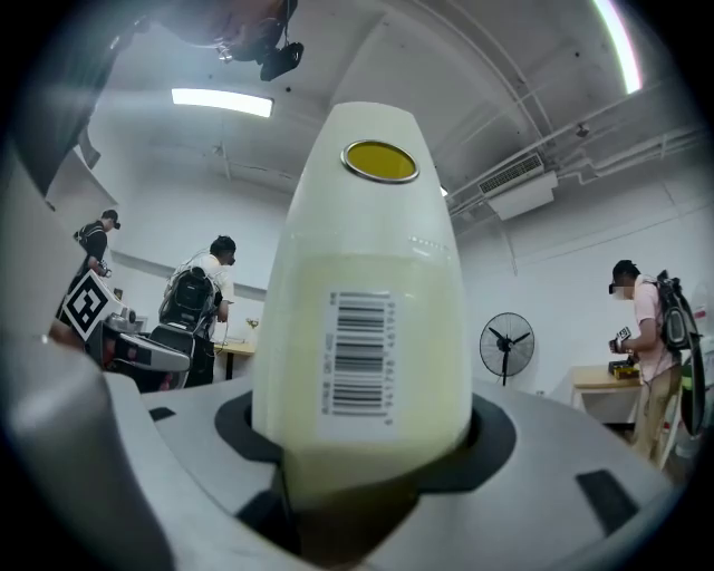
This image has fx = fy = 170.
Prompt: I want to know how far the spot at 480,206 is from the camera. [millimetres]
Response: Approximately 2507 mm.

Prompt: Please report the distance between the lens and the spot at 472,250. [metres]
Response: About 2.706 m from the camera.

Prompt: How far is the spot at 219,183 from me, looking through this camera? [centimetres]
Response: That's 202.6 cm.

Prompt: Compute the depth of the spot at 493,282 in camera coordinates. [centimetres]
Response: It's roughly 226.3 cm from the lens.

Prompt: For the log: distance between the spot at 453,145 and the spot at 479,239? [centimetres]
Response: Roughly 166.2 cm in a straight line.

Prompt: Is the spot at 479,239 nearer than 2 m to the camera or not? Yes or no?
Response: No.

